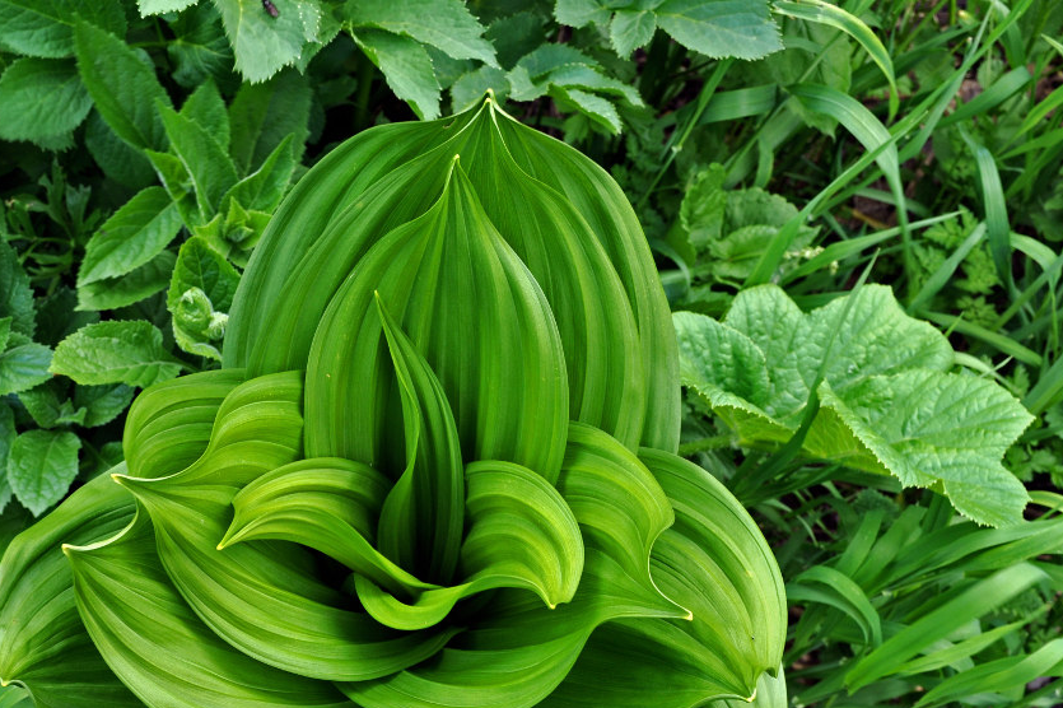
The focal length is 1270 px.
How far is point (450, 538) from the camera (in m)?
0.561
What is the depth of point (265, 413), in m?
0.533
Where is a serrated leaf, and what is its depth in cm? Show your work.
Pixel: (861, 391)
Edges: (676, 317), (1024, 488)
Size in pixels = √((1024 - 676)² + (488 - 317)²) = 388 px
Physical size ≈ 21.8 cm
Distance = focal length × physical size / size in pixels = 1270 × 21.8 / 388 = 71.4 cm
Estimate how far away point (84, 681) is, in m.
0.541
